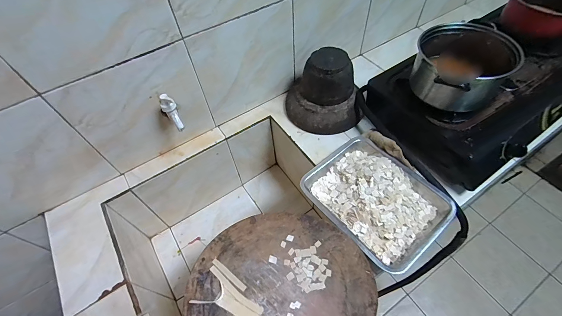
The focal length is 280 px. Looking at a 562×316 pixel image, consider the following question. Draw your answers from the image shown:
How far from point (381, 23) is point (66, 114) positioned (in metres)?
0.96

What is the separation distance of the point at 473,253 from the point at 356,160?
1022 millimetres

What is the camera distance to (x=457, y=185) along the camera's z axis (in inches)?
26.64

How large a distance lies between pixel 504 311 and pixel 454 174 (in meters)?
0.93

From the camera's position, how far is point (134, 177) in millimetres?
770

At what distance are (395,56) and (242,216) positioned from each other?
80.9cm

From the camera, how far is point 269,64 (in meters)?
0.81

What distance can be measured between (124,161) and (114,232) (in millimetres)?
187

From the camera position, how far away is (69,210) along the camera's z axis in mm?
708

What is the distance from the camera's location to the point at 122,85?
1.988 ft

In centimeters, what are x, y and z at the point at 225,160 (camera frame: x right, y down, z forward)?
(-18.1, 0.7, 89.5)

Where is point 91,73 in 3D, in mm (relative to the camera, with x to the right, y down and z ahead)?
(-382, -171, 554)

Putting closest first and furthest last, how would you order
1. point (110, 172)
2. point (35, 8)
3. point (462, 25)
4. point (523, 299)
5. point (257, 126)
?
point (35, 8) < point (462, 25) < point (110, 172) < point (257, 126) < point (523, 299)

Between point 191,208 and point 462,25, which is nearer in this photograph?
point 462,25

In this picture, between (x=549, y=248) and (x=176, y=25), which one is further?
(x=549, y=248)

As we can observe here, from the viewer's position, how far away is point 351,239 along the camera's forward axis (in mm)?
587

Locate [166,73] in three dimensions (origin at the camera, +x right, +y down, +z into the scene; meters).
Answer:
(-0.270, -0.198, 0.647)

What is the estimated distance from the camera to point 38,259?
792 millimetres

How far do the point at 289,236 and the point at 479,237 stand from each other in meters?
1.22

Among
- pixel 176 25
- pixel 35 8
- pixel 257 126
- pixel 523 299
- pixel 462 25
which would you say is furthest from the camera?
pixel 523 299

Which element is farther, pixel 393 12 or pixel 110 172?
pixel 393 12

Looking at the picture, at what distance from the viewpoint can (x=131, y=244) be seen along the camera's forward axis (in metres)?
0.75

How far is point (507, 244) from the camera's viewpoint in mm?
1310
